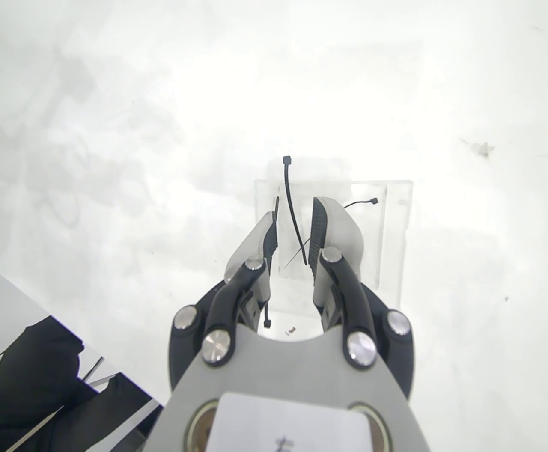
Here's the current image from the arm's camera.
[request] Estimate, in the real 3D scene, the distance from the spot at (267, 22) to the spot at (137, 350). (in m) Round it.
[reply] 0.37 metres.
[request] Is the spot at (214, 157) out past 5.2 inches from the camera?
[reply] Yes.
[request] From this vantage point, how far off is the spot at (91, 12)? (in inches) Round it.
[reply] 7 inches.
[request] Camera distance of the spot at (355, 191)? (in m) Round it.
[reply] 0.15 metres.
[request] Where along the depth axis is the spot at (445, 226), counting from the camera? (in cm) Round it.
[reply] 14 centimetres.
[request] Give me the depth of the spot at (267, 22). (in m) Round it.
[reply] 0.15 metres.
